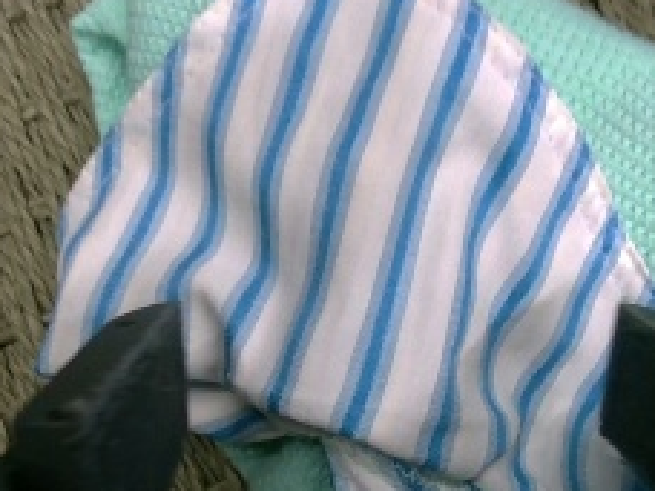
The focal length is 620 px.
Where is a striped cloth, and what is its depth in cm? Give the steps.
Location: (340, 188)
Edge pixels: (330, 459), (542, 78)
Span in pixels = √((542 − 330)² + (459 − 78)²) = 436 px
Actual span ≈ 7.6 cm
Distance = focal length × actual span ÷ span in pixels = 620 × 7.6 ÷ 436 = 10.8 cm
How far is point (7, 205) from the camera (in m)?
0.14
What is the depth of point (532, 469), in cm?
10.5
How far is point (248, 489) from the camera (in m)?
0.14
